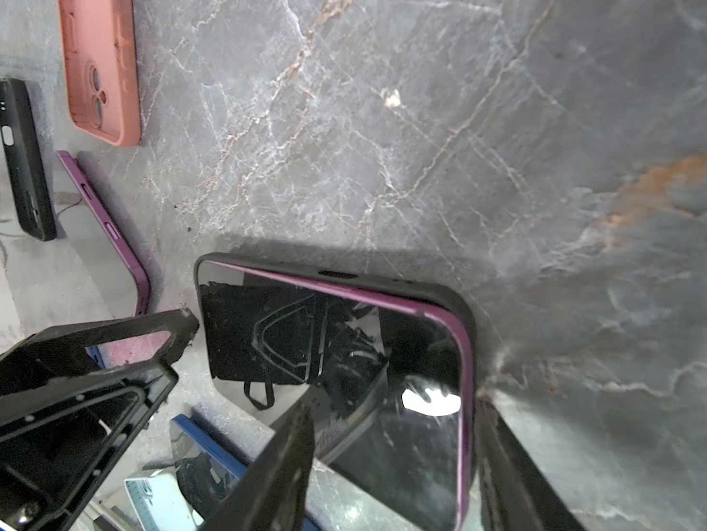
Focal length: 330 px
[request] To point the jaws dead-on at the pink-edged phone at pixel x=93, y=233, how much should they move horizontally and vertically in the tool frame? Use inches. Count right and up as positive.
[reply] [-9.2, -1.1]
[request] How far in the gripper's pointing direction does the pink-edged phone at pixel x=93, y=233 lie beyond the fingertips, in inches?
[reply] 6.9
